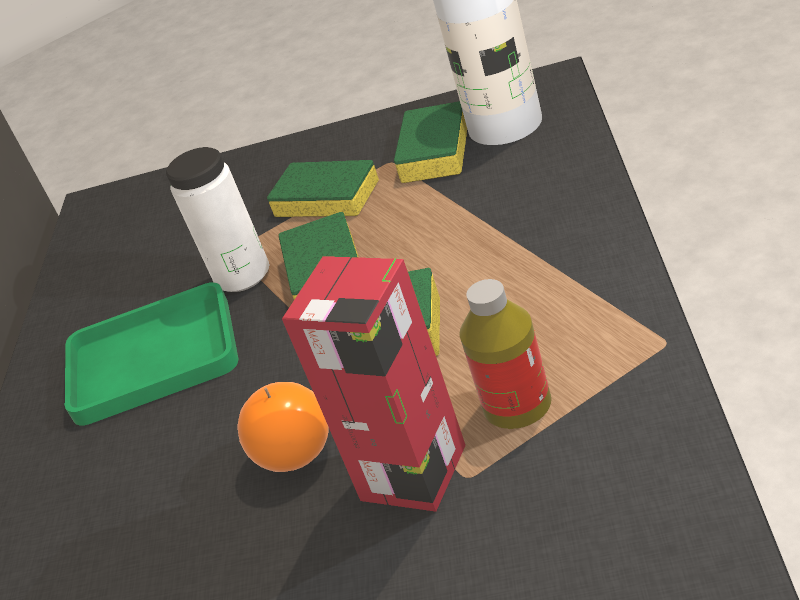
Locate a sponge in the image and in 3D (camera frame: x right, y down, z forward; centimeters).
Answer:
[323,188], at (-8.6, -12.5, 128.5)

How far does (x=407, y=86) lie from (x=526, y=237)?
171.9cm

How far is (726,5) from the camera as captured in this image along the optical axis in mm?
2701

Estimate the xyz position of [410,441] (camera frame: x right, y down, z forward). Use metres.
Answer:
(0.008, 0.106, 0.863)

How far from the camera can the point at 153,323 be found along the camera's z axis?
121.5cm

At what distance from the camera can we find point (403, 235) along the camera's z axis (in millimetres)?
1223

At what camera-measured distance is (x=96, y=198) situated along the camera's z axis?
147.3 cm

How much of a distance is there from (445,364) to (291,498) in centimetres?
18.9

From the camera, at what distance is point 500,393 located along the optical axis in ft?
3.07

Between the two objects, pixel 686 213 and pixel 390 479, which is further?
pixel 686 213

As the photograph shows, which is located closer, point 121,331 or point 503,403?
point 503,403

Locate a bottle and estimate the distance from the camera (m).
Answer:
[504, 358], 0.911 m

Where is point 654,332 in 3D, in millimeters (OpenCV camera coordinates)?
(223, 28, 1005)

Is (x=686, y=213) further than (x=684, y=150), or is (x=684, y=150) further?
(x=684, y=150)

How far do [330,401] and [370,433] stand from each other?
4.0cm

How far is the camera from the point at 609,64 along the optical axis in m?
2.63

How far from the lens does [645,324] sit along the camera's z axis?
39.98 inches

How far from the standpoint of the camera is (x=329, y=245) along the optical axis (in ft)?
3.88

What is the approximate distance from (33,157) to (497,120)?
82.44 inches
